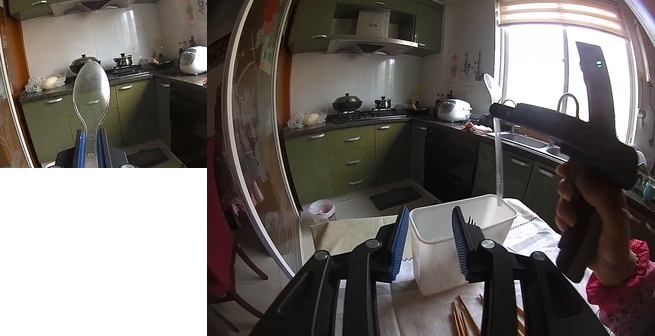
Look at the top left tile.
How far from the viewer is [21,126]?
1397 mm

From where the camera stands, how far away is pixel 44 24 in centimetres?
191.9

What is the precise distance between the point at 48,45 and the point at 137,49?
41.82 inches

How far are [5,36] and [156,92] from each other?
4.903 ft

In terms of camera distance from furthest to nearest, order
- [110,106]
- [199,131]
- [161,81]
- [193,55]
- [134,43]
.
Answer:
[134,43]
[110,106]
[161,81]
[193,55]
[199,131]

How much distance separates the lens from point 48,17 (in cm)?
191.1

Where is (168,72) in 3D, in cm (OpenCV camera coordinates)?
(59.0, -10.8, 155.2)

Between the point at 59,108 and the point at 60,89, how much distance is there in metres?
0.171

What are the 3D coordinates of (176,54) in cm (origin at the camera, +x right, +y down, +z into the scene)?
(82.9, -34.2, 188.6)

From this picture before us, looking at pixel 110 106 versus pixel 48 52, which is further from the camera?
pixel 48 52

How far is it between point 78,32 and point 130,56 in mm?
656

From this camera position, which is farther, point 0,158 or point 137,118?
point 137,118

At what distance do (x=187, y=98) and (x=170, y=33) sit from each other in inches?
43.21

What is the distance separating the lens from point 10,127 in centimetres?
119.8

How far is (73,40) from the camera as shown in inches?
78.80

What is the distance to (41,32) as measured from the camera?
192.2 centimetres

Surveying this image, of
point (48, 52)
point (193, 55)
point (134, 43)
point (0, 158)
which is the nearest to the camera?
point (0, 158)

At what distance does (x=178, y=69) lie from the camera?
155.3cm

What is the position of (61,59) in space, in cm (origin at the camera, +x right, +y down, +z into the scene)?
(-47.8, -28.4, 200.5)

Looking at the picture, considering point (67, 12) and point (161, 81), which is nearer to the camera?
point (161, 81)

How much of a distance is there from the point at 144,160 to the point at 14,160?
1.144m

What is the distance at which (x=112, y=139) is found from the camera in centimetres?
168.9

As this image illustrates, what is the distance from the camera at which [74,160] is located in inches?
3.44
